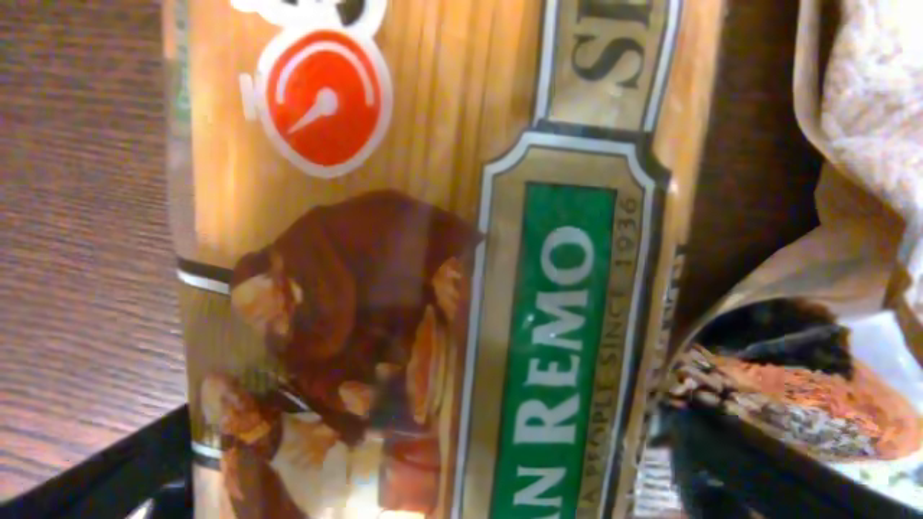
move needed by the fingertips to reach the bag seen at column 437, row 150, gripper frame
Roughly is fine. 0 cm left, 6 cm up, 1 cm back
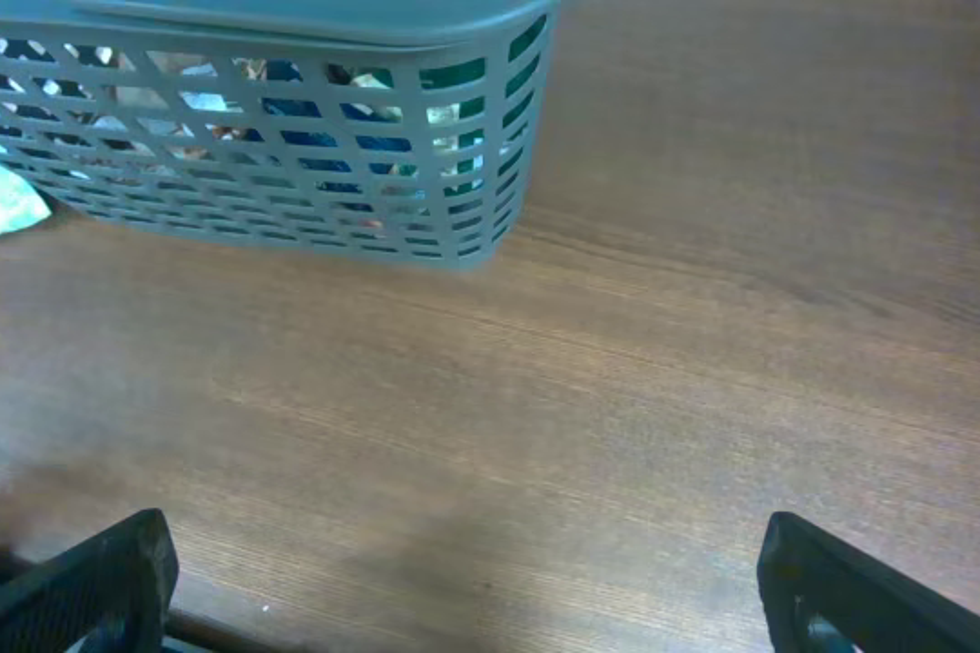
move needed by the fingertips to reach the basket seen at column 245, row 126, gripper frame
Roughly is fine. 10 cm left, 4 cm up, 21 cm forward
